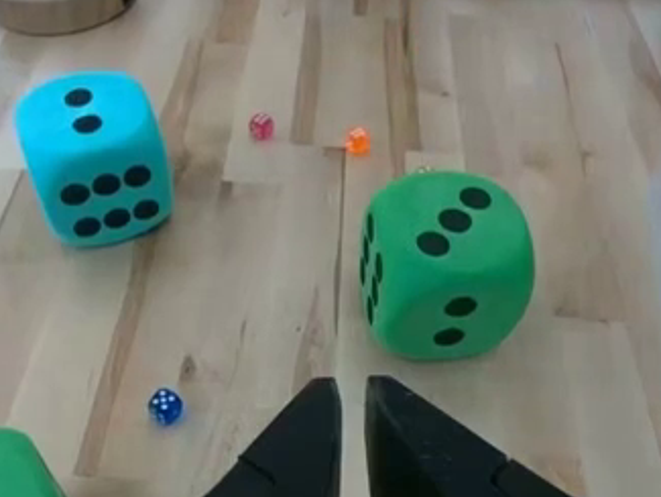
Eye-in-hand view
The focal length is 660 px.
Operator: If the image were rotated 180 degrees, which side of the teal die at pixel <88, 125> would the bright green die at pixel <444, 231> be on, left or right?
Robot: Left
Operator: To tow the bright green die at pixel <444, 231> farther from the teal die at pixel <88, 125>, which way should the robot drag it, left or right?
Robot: Right
